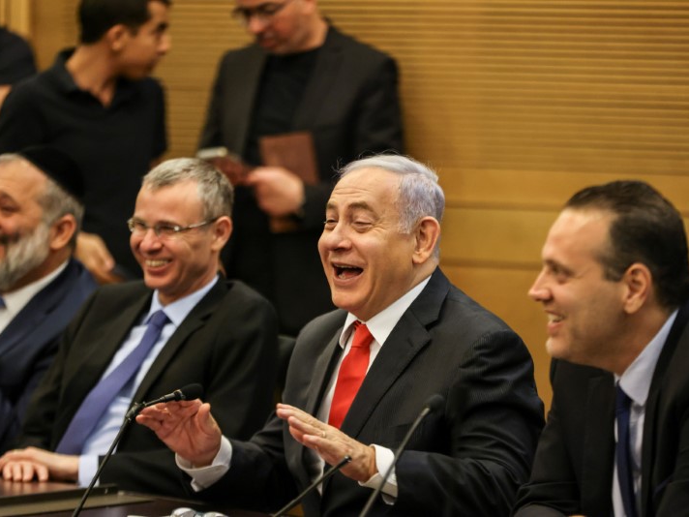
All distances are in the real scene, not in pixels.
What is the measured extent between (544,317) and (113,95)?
82.1 inches

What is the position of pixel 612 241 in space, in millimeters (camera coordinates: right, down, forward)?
(569, -36, 5043)

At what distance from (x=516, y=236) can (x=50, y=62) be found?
11.0 ft

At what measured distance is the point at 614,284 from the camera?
5.05m

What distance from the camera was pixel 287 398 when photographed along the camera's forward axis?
21.2 feet

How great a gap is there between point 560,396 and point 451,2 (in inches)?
200

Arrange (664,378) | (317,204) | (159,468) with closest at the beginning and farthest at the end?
(664,378) → (159,468) → (317,204)

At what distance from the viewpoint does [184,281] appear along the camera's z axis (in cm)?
752

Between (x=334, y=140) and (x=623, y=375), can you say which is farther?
(x=334, y=140)

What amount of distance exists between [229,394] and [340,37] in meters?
3.06

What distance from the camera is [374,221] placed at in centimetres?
609

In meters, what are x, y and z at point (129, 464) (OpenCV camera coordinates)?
(-0.62, 0.59, 6.83)

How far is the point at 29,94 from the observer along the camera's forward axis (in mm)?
9920

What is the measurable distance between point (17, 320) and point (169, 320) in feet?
2.74

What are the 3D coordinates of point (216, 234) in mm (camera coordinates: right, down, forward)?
(-415, -77, 7680)

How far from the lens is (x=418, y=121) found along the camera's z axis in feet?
34.3

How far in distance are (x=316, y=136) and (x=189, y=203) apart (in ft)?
6.64

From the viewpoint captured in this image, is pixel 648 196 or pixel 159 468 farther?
pixel 159 468

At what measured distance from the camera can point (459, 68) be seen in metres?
10.4

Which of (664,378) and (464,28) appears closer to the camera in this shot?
(664,378)

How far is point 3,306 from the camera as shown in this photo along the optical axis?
8.41m

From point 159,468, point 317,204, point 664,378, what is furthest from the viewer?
point 317,204

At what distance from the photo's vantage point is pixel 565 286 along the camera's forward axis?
514cm
